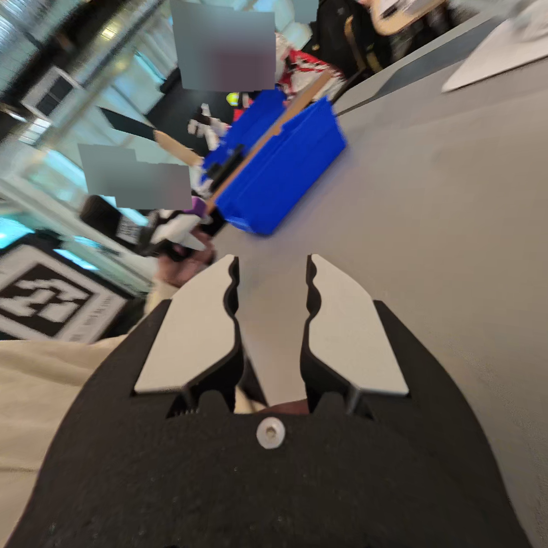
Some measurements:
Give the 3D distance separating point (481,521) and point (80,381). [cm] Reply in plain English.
~44.1 cm
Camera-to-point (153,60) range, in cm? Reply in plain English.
It's roughly 385.4 cm from the lens.
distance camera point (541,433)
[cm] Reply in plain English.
10.8 cm or so.
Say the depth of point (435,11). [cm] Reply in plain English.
211.4 cm.
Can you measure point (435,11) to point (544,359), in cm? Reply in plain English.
~343.7 cm
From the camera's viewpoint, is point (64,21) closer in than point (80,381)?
No
